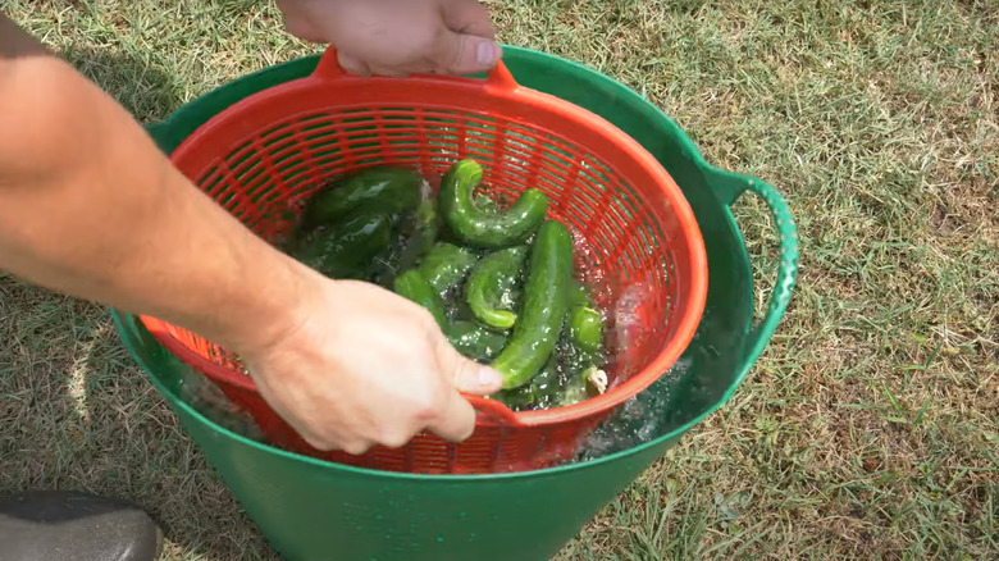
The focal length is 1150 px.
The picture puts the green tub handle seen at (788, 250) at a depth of 0.690 m.
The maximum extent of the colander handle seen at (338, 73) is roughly 0.142 m.
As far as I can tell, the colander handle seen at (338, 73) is 0.807 m from the camera.
